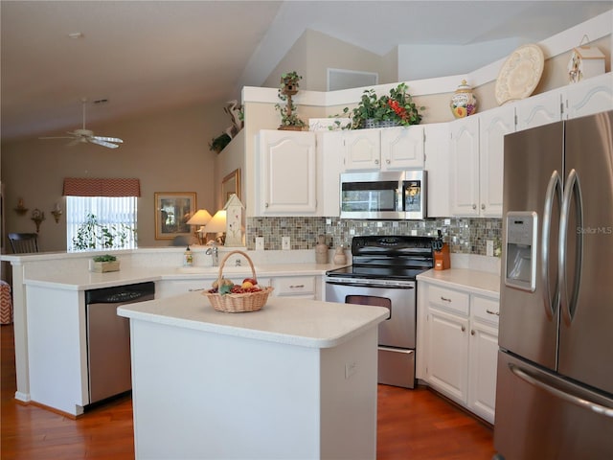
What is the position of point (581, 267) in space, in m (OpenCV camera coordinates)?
(1.13, 0.16, 1.91)

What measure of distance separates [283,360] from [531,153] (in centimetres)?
150

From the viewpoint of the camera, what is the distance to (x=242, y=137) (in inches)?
206

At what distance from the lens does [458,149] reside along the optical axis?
3451mm

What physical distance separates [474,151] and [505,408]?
170 centimetres

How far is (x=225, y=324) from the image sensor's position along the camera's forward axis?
1856mm

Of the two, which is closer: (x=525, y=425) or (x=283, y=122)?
(x=525, y=425)

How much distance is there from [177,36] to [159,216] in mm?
4630

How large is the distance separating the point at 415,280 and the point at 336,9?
2.67 metres

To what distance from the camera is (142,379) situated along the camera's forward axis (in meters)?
2.14

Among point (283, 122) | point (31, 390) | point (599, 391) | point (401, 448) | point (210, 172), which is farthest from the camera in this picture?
point (210, 172)

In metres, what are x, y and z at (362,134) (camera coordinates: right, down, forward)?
(0.47, -0.80, 3.88)

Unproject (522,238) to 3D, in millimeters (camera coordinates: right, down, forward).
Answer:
(1039, 39, 2236)

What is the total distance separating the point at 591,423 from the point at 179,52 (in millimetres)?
4737

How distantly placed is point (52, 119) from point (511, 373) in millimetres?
6964

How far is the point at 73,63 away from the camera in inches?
176

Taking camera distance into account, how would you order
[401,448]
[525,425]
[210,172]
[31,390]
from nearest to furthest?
[525,425] < [401,448] < [31,390] < [210,172]

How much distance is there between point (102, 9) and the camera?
3.34 m

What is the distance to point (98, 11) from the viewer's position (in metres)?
3.36

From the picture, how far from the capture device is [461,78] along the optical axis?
377 centimetres

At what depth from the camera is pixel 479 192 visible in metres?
3.21

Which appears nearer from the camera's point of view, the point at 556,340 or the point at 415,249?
the point at 556,340

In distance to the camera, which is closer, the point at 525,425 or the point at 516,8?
the point at 525,425
